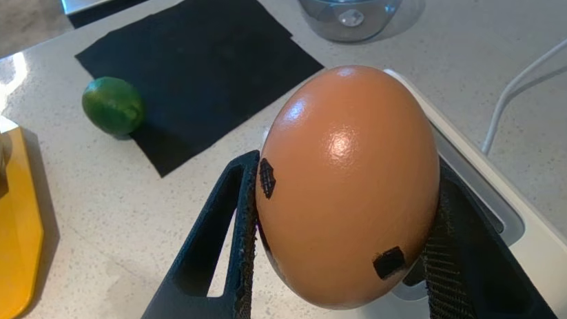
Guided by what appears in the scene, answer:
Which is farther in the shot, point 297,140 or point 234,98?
point 234,98

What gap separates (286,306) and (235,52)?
36.0 cm

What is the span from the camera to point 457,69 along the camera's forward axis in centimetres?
55.4

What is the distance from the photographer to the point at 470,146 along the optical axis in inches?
11.30

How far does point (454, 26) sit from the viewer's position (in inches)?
23.66

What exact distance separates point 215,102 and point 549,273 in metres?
0.430

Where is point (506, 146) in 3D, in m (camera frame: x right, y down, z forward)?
(0.245, -0.014, 0.482)

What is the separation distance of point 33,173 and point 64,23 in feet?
6.002

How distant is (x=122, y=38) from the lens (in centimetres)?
67.0

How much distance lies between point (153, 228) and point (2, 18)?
221.0cm

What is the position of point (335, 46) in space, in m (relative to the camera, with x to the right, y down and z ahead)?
(0.070, -0.150, 0.604)

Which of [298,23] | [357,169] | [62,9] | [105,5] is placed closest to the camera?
[357,169]

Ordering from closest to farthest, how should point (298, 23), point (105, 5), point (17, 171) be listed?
1. point (17, 171)
2. point (298, 23)
3. point (105, 5)

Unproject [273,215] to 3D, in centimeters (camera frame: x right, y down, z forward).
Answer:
(-0.2, 1.1, 8.9)

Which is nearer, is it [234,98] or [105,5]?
[234,98]

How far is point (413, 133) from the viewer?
8.3 centimetres

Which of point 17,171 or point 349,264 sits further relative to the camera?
point 17,171

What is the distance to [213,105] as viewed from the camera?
0.569 metres

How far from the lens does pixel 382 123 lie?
0.267 ft

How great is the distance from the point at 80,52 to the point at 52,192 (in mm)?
243

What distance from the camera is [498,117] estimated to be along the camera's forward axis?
502 millimetres

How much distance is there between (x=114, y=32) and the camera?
2.235 ft

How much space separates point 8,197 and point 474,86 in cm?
56.4
